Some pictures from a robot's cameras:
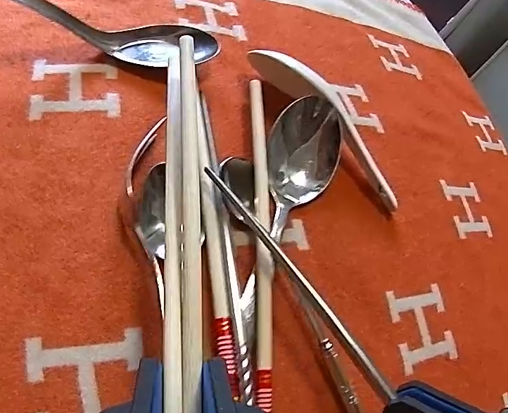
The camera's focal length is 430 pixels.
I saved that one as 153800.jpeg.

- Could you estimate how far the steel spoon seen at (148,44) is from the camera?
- about 234 mm
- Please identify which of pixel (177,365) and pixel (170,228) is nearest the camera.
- pixel (177,365)
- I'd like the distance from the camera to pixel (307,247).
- about 212 mm
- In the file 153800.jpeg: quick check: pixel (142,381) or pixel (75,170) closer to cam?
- pixel (142,381)
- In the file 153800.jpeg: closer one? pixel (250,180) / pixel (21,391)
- pixel (21,391)
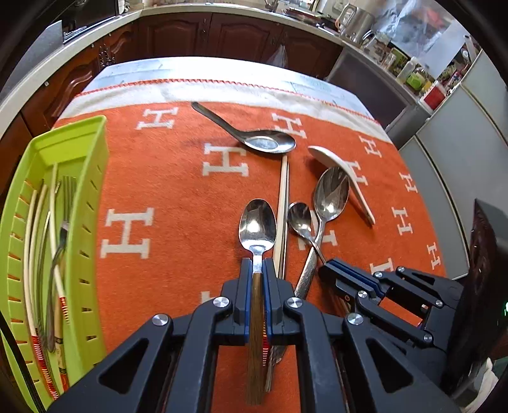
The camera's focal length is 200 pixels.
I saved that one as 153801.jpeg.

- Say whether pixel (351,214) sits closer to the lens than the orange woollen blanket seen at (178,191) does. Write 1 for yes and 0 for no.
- 0
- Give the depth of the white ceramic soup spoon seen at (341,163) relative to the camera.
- about 196 mm
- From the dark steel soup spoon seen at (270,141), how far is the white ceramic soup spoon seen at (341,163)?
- about 85 mm
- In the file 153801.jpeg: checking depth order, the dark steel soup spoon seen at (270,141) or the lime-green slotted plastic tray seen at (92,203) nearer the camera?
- the lime-green slotted plastic tray
